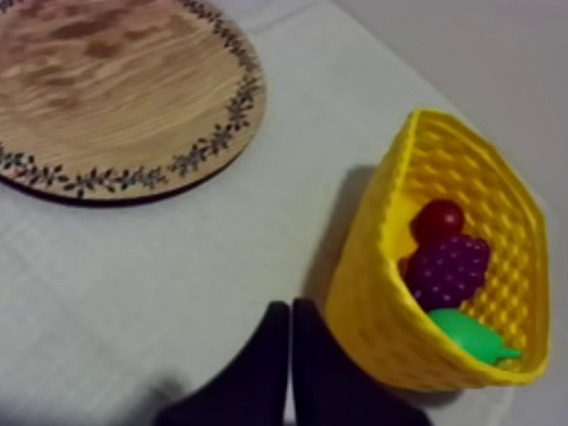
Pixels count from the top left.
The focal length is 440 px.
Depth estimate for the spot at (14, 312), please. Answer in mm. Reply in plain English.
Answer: Seen from the camera, the spot at (14, 312) lies at a depth of 230 millimeters.
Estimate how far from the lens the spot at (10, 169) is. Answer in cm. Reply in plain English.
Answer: The distance between the lens and the spot at (10, 169) is 26 centimeters.
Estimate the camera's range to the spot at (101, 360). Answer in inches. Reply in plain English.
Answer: Relative to the camera, the spot at (101, 360) sits at a depth of 10 inches.
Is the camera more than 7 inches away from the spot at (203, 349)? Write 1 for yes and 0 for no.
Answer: 1
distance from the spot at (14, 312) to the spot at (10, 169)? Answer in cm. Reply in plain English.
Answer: Taking depth into account, the spot at (14, 312) and the spot at (10, 169) are 10 centimeters apart.
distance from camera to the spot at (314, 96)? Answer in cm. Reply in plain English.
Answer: In camera coordinates, the spot at (314, 96) has a depth of 46 centimeters.
